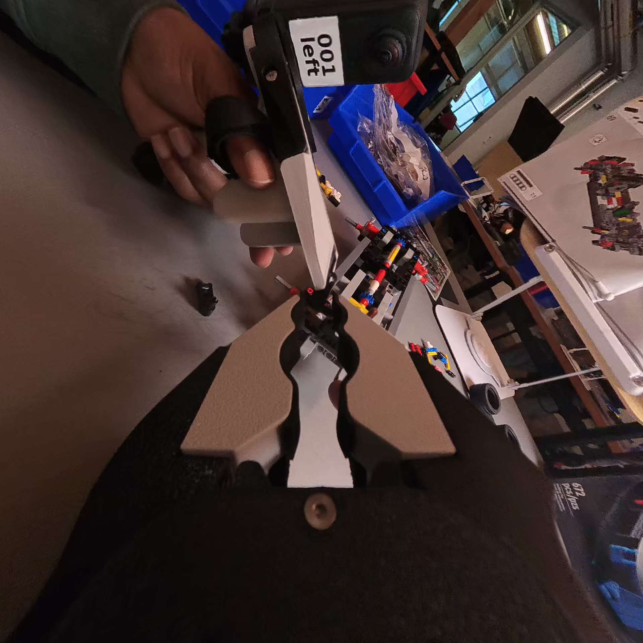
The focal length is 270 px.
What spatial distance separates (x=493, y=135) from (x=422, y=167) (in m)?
5.300

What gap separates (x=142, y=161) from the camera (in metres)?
0.185

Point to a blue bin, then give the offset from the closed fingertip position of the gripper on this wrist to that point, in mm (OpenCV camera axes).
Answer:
[393, 167], offset (114, -230, 275)

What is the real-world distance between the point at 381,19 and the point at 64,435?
0.264 metres

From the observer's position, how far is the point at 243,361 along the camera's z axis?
0.293 feet

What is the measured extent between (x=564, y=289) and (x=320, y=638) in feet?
1.561

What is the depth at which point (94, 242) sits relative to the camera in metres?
0.153

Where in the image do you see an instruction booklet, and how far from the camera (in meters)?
(591, 195), 0.373 meters

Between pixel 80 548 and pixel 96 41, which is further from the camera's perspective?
pixel 96 41

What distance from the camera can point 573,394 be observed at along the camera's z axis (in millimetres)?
1294

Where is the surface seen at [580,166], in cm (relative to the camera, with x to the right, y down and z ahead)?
(37.3, -22.3, 38.9)

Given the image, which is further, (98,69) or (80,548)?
(98,69)

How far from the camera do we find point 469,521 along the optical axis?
4.8 cm

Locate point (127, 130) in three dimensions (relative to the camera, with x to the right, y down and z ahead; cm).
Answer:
(-14.6, -14.4, 20.4)

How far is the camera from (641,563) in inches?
12.61

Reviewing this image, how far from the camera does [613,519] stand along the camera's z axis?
0.351 m

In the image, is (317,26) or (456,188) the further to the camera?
(456,188)

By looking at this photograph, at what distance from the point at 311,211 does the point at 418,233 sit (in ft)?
1.712

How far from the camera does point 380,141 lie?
16.72 inches
